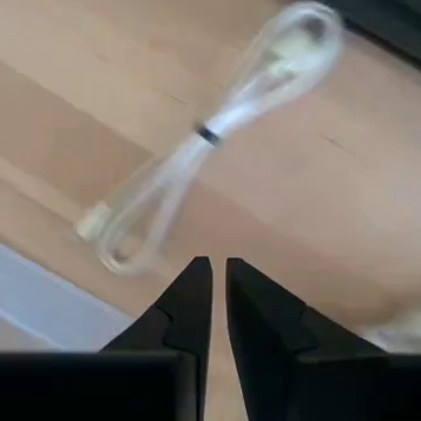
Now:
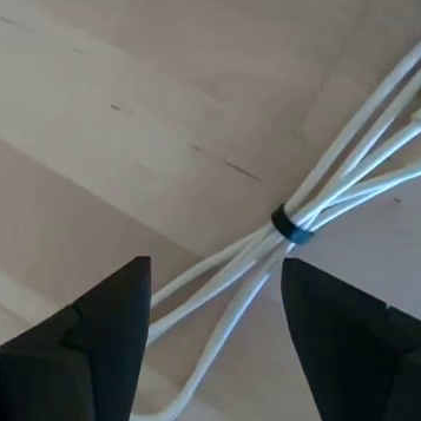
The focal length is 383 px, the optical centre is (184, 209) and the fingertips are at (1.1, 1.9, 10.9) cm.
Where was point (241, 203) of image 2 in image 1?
[179, 121]
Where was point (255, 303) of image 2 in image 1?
[188, 185]
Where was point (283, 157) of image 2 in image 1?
[203, 92]
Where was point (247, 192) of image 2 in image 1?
[183, 114]
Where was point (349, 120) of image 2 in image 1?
[232, 68]
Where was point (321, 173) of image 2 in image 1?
[223, 101]
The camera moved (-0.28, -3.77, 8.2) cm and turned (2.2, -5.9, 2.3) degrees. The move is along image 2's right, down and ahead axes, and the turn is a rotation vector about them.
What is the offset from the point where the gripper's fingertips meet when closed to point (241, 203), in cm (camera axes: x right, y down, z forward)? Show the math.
Match in image 1: (179, 121)
Lens distortion: small
Corrected for the turn = (179, 121) rotated by (-2.2, 5.9, -2.3) degrees = (215, 136)
Shift in y = 136 − 203 = -67 px
Pixels from centre = 136 − 209 = -73 px
Depth = (focal length × move down − pixels from centre × move ahead) / shift = (383 × (-3.77) − (-73) × 8.2) / (-67) = (-1443.91 − (-598.6)) / (-67) = -845.31 / (-67) = 12.6 cm
Right of the camera = (x − centre x) × depth / focal length = (241 − 184) × 12.6 / 383 = 1.9 cm
Down from the camera = (y − centre y) × depth / focal length = (203 − 209) × 12.6 / 383 = -0.2 cm
Offset = (right, down, depth) − fingertips = (1.9, -0.2, 12.6) − (1.1, 1.9, 10.9) = (0.8, -2.1, 1.7) cm
Between the fingers? no
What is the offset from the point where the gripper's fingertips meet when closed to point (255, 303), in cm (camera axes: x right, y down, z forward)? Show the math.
Match in image 1: (188, 185)
Lens distortion: small
Corrected for the turn = (188, 185) rotated by (-2.2, 5.9, -2.3) degrees = (227, 199)
Shift in y = 199 − 303 = -104 px
Pixels from centre = 199 − 209 = -10 px
Depth = (focal length × move down − pixels from centre × move ahead) / shift = (383 × (-3.77) − (-10) × 8.2) / (-104) = (-1443.91 − (-82)) / (-104) = -1361.91 / (-104) = 13.1 cm
Right of the camera = (x − centre x) × depth / focal length = (255 − 184) × 13.1 / 383 = 2.4 cm
Down from the camera = (y − centre y) × depth / focal length = (303 − 209) × 13.1 / 383 = 3.2 cm
Offset = (right, down, depth) − fingertips = (2.4, 3.2, 13.1) − (1.1, 1.9, 10.9) = (1.3, 1.3, 2.2) cm
Between the fingers? no
